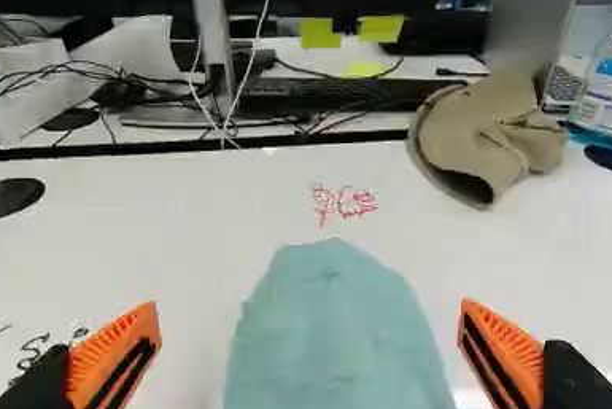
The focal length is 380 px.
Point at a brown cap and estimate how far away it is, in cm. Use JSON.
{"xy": [490, 134], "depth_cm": 51.9}
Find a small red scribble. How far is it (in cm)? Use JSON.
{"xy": [344, 204], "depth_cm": 45.2}
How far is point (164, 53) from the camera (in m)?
0.68
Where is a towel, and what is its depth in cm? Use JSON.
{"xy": [337, 381], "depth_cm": 21.6}
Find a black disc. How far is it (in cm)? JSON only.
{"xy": [2, 199], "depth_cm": 44.3}
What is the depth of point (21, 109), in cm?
56.0
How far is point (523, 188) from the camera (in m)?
0.48
